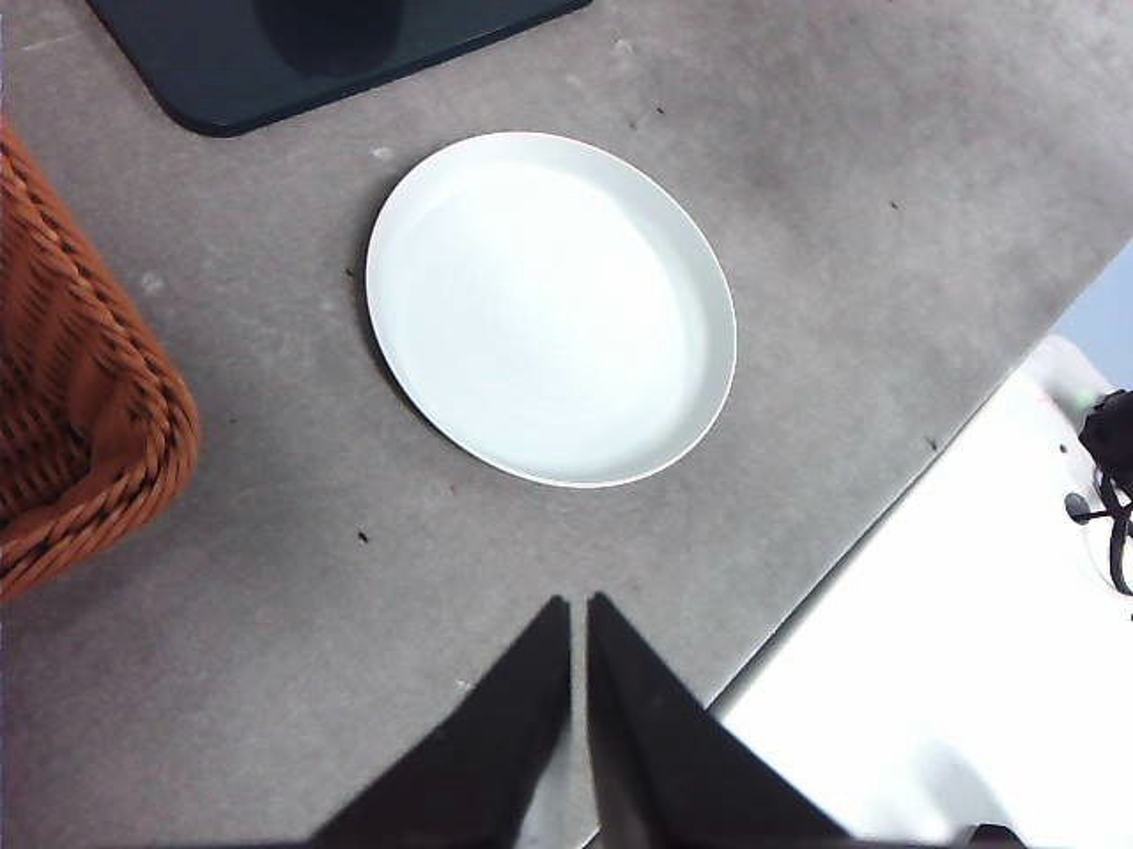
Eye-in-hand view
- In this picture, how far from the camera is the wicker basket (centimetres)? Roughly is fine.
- 29cm
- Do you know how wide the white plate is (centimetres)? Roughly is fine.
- 19cm
